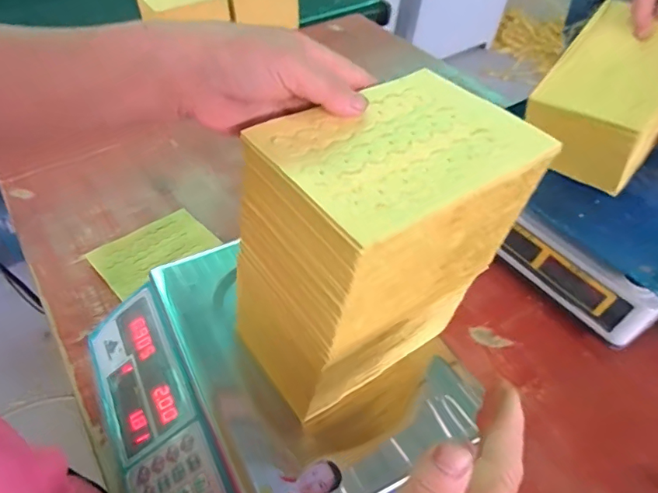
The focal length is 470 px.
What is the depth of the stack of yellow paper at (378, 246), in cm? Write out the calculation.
Endpoints: (554, 139), (303, 421)
Real span ≈ 28.7 cm
Span in pixels = √((554 − 303)² + (421 − 139)²) = 378 px
Depth = focal length × real span ÷ span in pixels = 470 × 28.7 ÷ 378 = 35.7 cm
